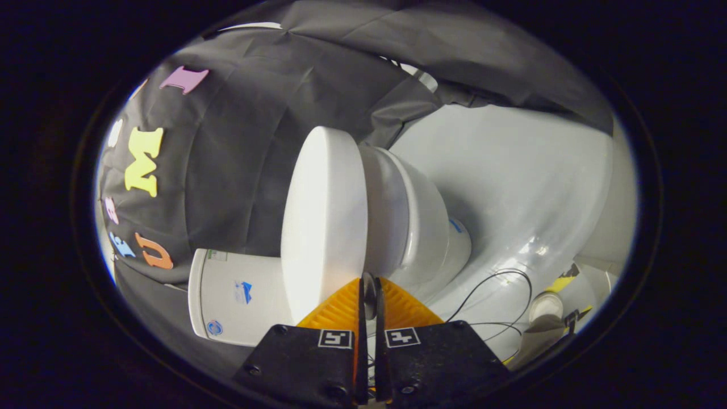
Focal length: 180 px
[INFO] point-to-point distance the cistern @ (233, 295)–the spot at (492, 307): 70.0 centimeters
[INFO] depth at the cistern @ (233, 295): 32.4 centimeters
[INFO] the spot at (515, 201) depth: 37.8 centimeters
[INFO] the spot at (479, 295) camera range: 38.1 centimeters
[INFO] true distance the spot at (515, 201) to the spot at (283, 179): 101.7 centimeters
[INFO] the spot at (451, 128) camera range: 61.2 centimeters
[INFO] the spot at (229, 192) z-depth: 74.2 centimeters
